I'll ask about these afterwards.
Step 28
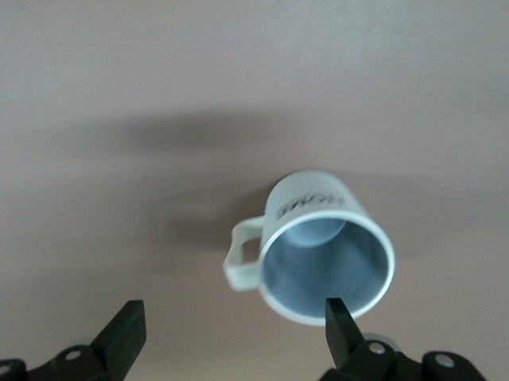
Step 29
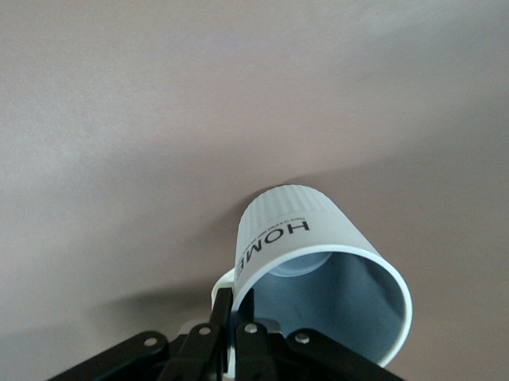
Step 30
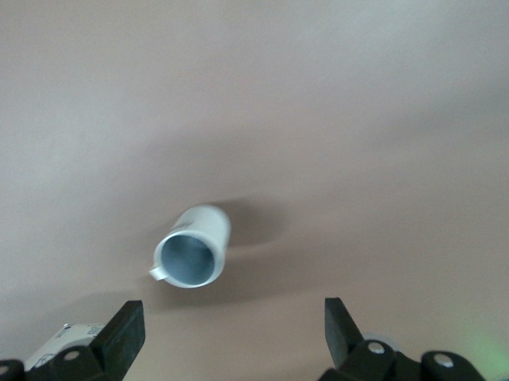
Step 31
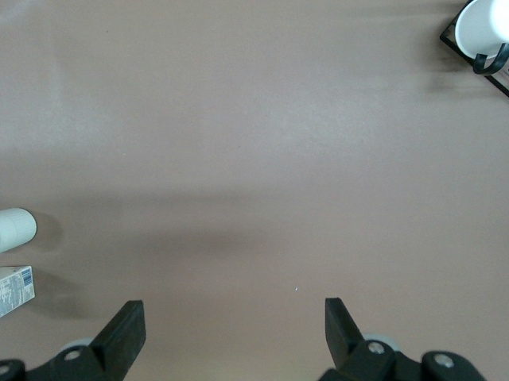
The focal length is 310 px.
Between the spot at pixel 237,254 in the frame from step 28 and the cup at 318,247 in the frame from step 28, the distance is 76 millimetres.
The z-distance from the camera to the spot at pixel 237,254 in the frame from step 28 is 266 millimetres.
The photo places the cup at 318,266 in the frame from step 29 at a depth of 234 millimetres.
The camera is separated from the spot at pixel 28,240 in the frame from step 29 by 251 millimetres.
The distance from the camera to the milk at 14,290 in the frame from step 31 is 618 millimetres.
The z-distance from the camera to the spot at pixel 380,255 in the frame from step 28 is 208 millimetres.
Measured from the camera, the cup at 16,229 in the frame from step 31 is 591 millimetres away.
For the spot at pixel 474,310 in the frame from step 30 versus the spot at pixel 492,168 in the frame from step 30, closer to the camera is the spot at pixel 492,168 in the frame from step 30.
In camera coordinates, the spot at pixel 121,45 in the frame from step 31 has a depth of 589 millimetres.
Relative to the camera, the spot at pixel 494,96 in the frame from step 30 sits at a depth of 389 millimetres.
